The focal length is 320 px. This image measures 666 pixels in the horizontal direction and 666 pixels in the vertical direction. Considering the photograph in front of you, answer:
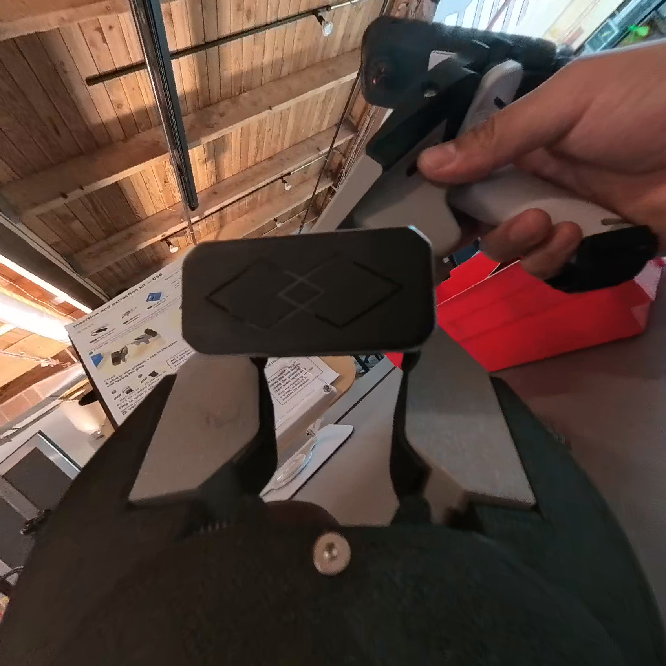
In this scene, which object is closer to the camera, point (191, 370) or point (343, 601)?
point (343, 601)

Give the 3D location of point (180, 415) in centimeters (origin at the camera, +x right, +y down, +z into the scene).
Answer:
(-3.8, 2.0, 7.8)

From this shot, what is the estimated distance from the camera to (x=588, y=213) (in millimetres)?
143

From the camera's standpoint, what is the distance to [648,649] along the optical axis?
4.3cm

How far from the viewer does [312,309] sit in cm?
6.8

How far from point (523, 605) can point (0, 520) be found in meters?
1.062

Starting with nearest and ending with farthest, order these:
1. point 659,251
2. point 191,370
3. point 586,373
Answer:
point 191,370
point 659,251
point 586,373

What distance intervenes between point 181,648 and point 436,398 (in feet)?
0.221

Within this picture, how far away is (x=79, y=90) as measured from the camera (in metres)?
2.373

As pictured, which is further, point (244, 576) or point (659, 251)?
point (659, 251)

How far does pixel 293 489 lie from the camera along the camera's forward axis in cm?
47.2

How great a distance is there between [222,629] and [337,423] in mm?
600

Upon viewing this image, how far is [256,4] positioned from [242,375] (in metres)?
3.910

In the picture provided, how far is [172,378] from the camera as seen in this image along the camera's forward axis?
0.089 m

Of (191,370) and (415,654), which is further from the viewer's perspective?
(191,370)

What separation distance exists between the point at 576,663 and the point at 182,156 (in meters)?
3.686

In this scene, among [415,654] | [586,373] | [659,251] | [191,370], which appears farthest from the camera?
[586,373]

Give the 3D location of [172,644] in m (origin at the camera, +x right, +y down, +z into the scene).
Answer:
(-0.021, 0.040, 0.041)

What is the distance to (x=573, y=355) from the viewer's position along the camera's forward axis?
28.8 centimetres

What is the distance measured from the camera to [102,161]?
2845 mm

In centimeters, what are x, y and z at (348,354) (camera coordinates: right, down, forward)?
(0.4, 0.5, 7.1)

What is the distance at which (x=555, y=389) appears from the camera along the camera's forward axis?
266 mm

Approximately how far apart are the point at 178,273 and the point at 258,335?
2.154ft
